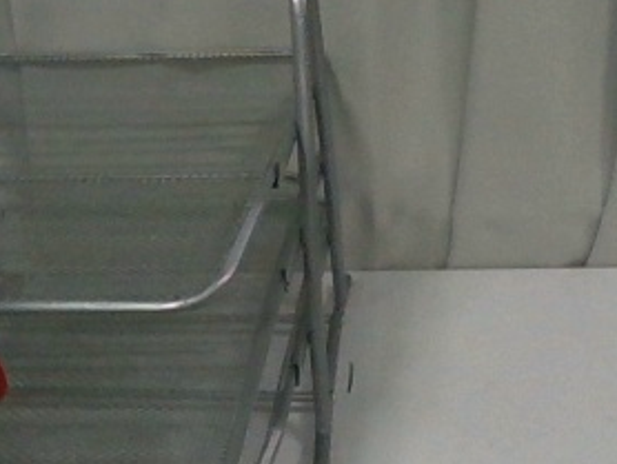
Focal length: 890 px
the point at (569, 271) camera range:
0.701 m.
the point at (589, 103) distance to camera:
0.637 m.
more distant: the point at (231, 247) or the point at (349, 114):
The point at (349, 114).
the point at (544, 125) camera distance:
0.646 m.
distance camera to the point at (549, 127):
0.647 m.
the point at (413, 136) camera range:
0.661 m.
